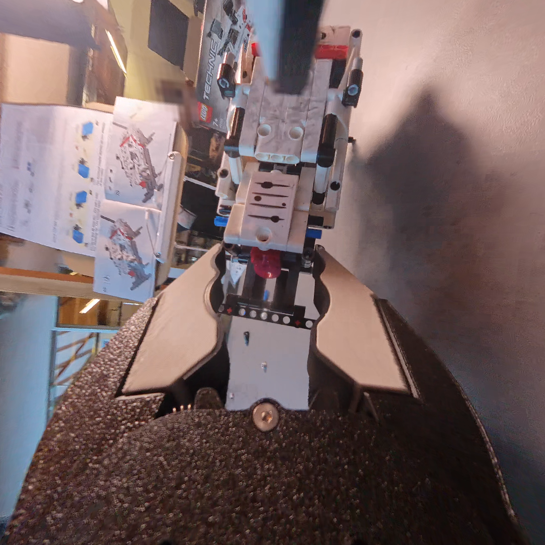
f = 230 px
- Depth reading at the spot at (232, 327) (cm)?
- Around 49 cm
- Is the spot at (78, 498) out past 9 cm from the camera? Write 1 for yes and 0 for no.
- 0
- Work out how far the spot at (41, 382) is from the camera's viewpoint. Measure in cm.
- Around 340 cm
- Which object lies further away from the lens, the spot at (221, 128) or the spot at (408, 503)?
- The spot at (221, 128)
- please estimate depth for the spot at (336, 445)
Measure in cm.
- Around 5 cm
